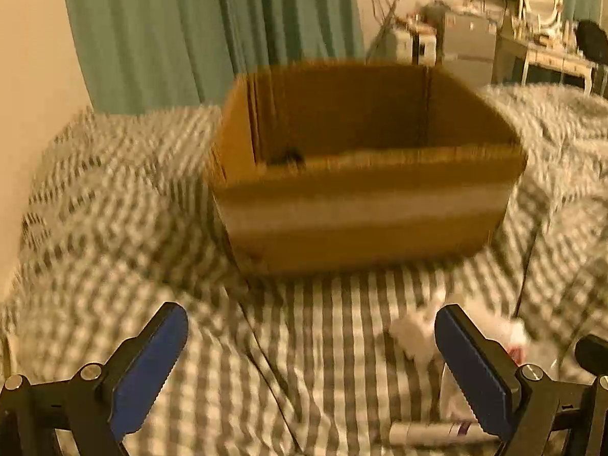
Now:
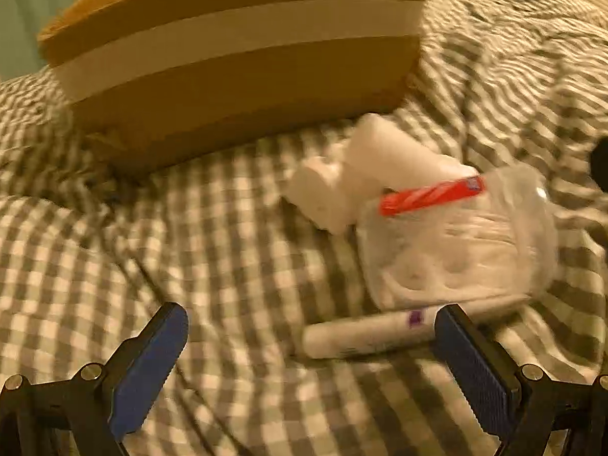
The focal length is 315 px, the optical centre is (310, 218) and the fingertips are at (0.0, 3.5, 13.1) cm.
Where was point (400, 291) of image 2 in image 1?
[456, 412]
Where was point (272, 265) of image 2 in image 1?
[374, 379]
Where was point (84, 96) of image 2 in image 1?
[246, 234]
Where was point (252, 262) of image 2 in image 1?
[360, 375]
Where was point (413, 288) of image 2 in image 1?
[465, 411]
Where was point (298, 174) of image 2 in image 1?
[404, 321]
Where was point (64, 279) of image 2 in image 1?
[214, 370]
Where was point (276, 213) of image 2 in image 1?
[380, 341]
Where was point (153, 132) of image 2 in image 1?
[290, 263]
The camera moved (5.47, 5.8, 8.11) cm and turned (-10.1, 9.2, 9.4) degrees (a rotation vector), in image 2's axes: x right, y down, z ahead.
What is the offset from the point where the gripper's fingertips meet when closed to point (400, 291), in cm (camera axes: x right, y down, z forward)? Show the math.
Match in image 1: (456, 412)
Lens distortion: too large to triangulate
Depth by eye ≈ 14.0 cm
Right of the camera ≈ 4.2 cm
Down from the camera ≈ 3.4 cm
Offset = (right, down, depth) − fingertips = (4.2, 3.4, 14.0) − (0.0, 3.5, 13.1) = (4.2, -0.1, 0.9) cm
Between the fingers? maybe
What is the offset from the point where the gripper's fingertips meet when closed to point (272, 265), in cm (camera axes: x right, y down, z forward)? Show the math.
Match in image 1: (374, 379)
Lens distortion: too large to triangulate
Depth by eye ≈ 18.5 cm
Right of the camera = (x − centre x) × depth ÷ focal length = (272 − 310) × 18.5 ÷ 315 = -2.2 cm
Down from the camera = (y − centre y) × depth ÷ focal length = (265 − 218) × 18.5 ÷ 315 = 2.8 cm
Offset = (right, down, depth) − fingertips = (-2.2, 2.8, 18.5) − (0.0, 3.5, 13.1) = (-2.2, -0.7, 5.4) cm
Between the fingers? no
